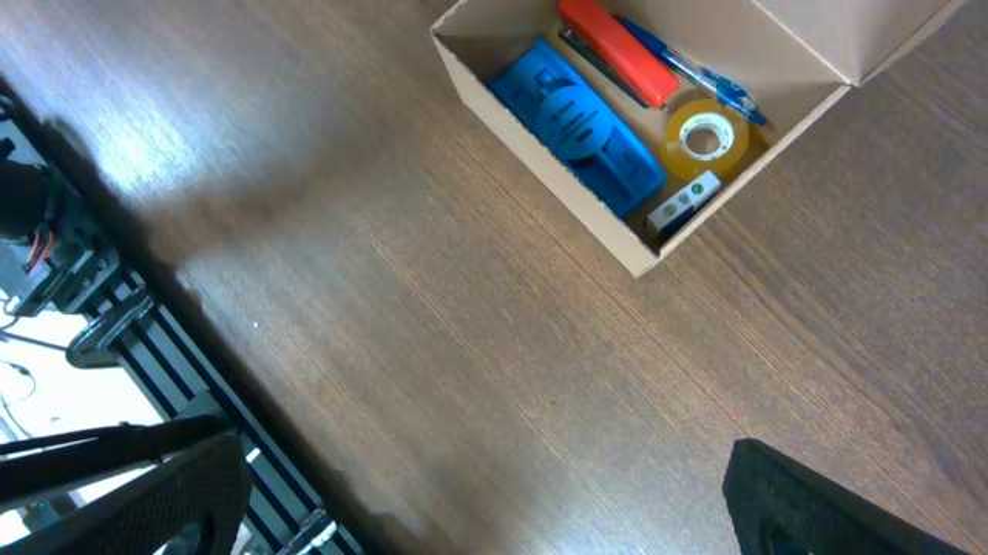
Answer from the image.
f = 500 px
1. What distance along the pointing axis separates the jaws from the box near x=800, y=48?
222 millimeters
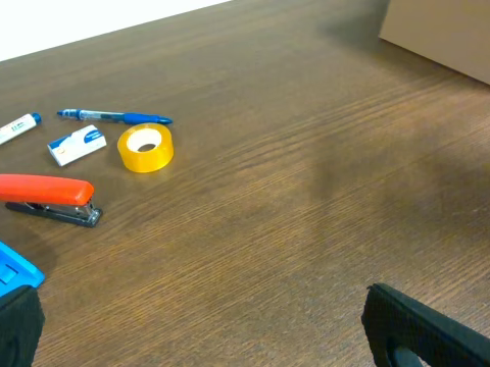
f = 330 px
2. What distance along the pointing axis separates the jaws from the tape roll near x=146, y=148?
239 millimeters
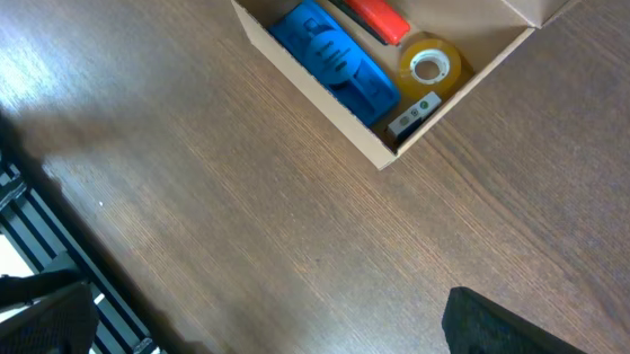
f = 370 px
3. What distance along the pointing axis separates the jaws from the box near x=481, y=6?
238 millimeters
